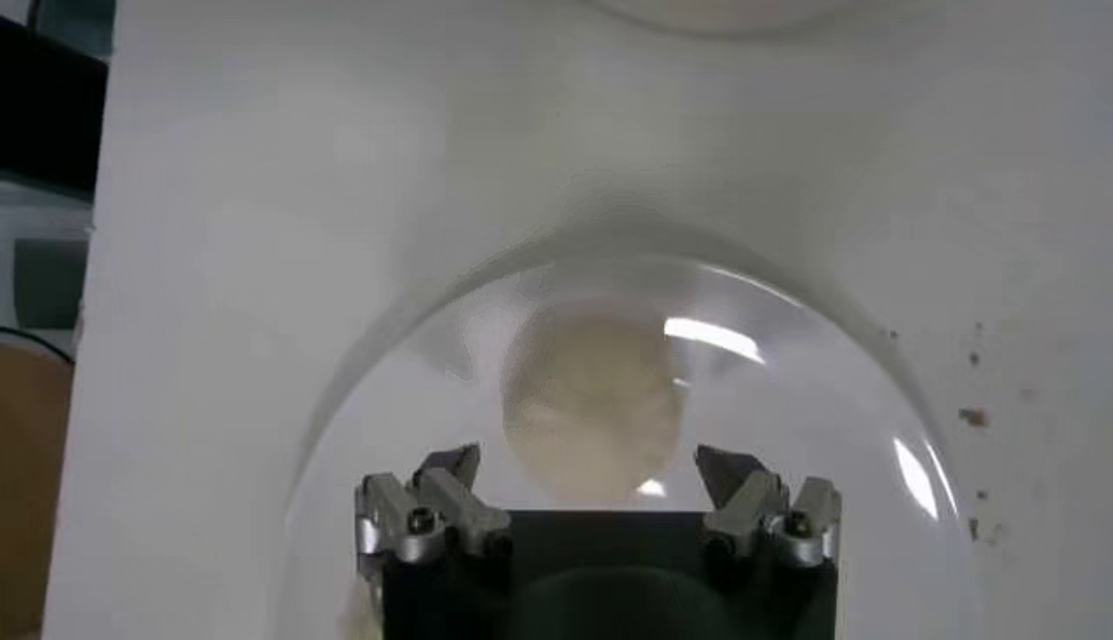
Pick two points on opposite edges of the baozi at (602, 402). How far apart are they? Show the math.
Physical size ≈ 8.5 cm
Endpoints: (505, 402), (684, 402)
Apparent size = 684 − 505 = 179 px
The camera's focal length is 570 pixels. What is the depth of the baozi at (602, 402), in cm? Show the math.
Distance from the camera = focal length × physical size / apparent size = 570 × 8.5 / 179 = 27.1 cm
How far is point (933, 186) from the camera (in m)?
0.289
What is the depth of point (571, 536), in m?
0.154
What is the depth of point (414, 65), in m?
0.283
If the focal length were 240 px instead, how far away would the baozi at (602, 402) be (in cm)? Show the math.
Distance from the camera = focal length × physical size / apparent size = 240 × 8.5 / 179 = 11.4 cm
